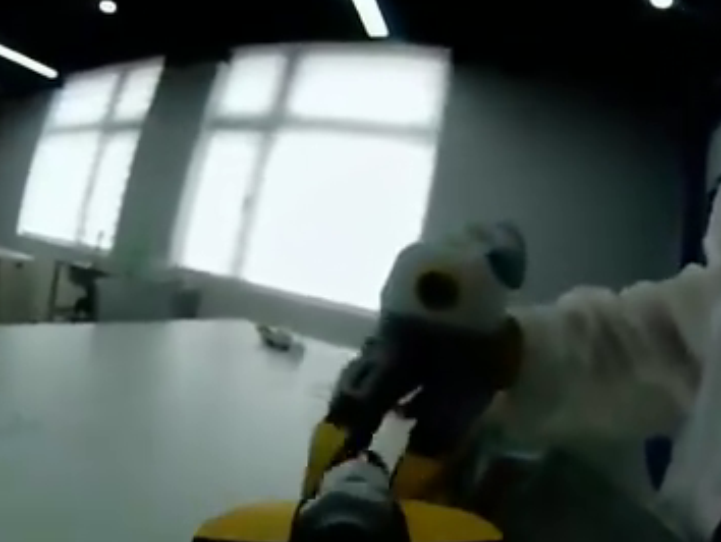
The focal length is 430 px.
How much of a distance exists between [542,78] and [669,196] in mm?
1052

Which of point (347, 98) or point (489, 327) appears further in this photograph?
point (347, 98)

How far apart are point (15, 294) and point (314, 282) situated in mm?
2311

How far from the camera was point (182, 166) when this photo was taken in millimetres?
2766

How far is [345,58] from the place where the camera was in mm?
2645

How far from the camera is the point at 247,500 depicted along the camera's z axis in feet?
1.632

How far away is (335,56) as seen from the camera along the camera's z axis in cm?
266.1

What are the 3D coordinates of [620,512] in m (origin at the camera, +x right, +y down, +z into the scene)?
(0.157, 0.139, 0.193)

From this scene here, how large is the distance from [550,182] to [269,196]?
1.715m

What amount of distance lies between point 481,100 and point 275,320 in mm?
1850

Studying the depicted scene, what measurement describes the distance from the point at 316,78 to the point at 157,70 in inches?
55.06

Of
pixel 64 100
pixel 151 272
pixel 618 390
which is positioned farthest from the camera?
pixel 64 100

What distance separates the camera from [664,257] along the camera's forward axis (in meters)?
2.081

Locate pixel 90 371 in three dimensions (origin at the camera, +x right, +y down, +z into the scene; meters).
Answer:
(-0.600, 0.213, 0.803)

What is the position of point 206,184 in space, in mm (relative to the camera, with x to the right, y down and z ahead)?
(-1048, -609, 2794)

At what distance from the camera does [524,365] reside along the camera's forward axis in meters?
0.301

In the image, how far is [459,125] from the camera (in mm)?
2429

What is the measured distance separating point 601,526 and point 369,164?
8.178 ft

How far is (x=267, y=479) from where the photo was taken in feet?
1.877

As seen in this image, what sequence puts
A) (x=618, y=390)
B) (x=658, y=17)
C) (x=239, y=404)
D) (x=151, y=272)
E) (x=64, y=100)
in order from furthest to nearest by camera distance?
1. (x=64, y=100)
2. (x=151, y=272)
3. (x=658, y=17)
4. (x=239, y=404)
5. (x=618, y=390)

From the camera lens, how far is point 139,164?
2.858m

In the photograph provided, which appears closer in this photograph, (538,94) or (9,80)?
(538,94)

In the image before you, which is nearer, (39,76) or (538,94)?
(538,94)
